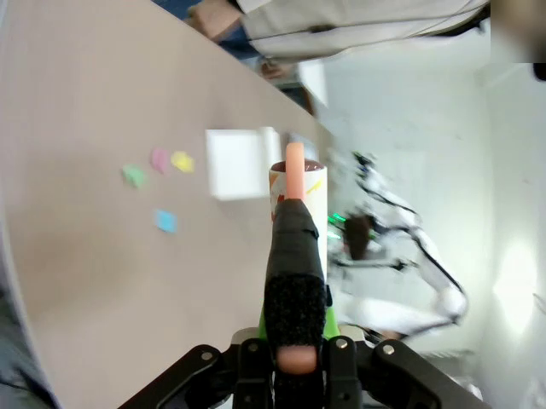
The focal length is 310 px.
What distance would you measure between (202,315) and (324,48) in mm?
655

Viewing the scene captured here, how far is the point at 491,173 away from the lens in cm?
307.6

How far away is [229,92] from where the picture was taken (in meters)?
0.537

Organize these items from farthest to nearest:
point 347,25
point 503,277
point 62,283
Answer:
point 503,277 → point 347,25 → point 62,283

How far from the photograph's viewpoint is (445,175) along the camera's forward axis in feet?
11.262

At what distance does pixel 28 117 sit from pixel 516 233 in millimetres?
3485

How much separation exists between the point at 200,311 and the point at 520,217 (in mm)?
3158

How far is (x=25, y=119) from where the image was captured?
0.596 ft

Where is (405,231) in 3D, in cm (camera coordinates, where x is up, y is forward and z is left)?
(-9.0, 117.9, -53.9)

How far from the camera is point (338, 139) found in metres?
3.871

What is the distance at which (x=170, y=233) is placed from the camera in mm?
372

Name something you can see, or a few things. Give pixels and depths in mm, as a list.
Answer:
- lint roller (296, 256): 105 mm

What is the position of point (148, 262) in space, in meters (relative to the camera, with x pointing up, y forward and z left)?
(-0.060, 0.329, 0.141)

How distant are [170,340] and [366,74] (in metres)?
3.989

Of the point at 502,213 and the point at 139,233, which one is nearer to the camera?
the point at 139,233

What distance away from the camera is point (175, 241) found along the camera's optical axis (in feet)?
1.251

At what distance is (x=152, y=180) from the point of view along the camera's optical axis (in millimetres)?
342

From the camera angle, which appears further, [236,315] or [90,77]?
[236,315]
